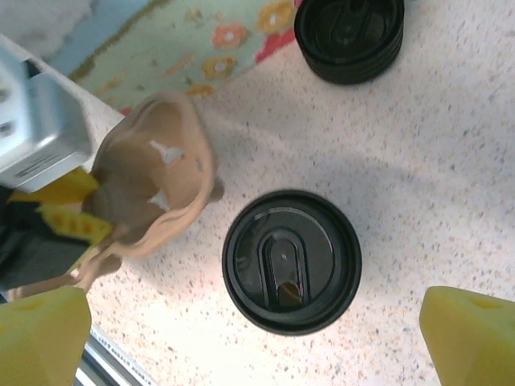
**Question:** Shifting my gaze from the coffee near (152, 179) to the black lid near (291, 262) in this shot, do my eyes move left or right?
1. right
2. left
**Answer:** 1

**Question:** Which is horizontally closer to the image's right edge, the black lid near (291, 262) or the coffee near (152, 179)?
1. the coffee
2. the black lid
**Answer:** 2

